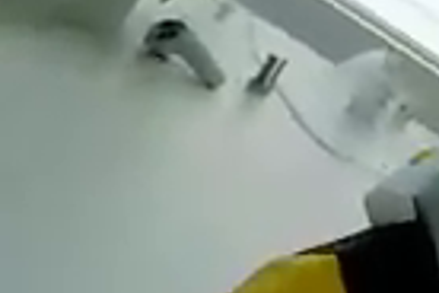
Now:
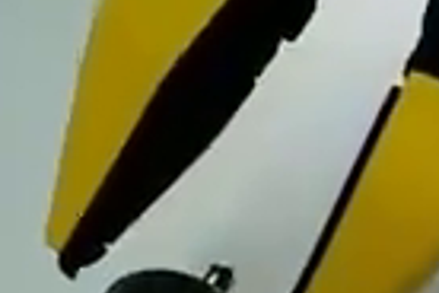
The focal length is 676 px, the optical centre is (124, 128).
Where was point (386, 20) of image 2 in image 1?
out of view
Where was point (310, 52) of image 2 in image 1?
out of view
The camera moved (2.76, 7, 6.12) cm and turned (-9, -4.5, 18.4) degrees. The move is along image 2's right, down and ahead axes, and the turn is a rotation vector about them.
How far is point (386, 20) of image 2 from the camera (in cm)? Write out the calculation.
In image 1: out of view, so can't triangulate
Depth ≈ 45.1 cm
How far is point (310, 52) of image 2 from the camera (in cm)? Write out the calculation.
In image 1: out of view, so can't triangulate
Depth ≈ 37.0 cm
